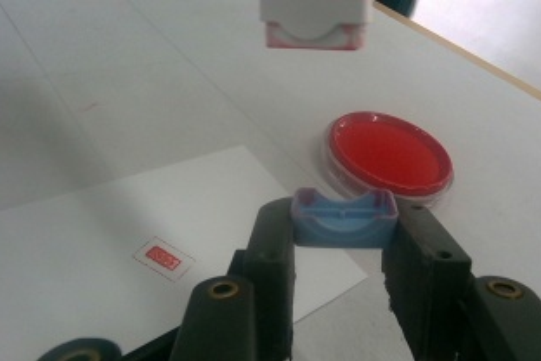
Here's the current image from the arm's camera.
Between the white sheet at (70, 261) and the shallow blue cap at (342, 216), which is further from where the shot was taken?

The white sheet

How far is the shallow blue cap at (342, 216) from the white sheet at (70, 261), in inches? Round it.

5 inches

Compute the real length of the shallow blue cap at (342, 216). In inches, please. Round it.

1 inch

